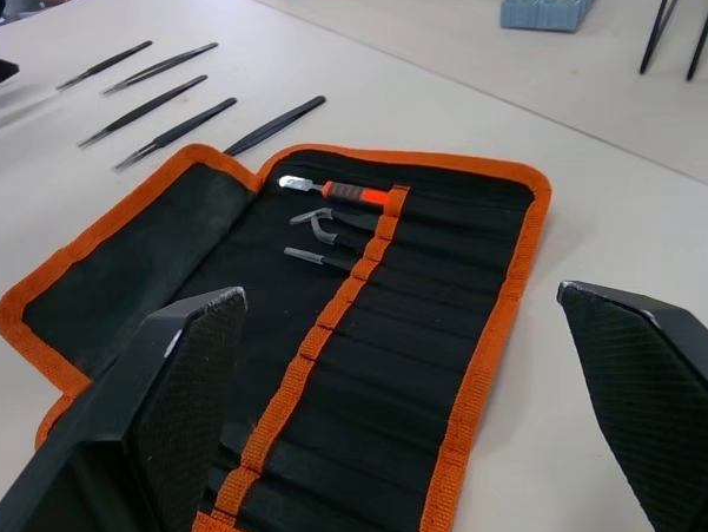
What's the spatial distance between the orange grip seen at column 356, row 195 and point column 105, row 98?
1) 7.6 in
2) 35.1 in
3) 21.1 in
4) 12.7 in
4)
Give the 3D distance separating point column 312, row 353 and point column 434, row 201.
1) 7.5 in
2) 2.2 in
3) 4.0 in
3)
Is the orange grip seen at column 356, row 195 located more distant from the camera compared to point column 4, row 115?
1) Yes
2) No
2)
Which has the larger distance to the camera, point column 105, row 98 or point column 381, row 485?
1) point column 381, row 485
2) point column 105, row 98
2)
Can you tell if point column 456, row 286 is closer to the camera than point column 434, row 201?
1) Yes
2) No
1)
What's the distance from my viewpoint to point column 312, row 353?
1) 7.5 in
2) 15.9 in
1)
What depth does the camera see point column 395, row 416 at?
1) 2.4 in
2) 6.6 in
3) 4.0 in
2)
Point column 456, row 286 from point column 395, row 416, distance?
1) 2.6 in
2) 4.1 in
1)
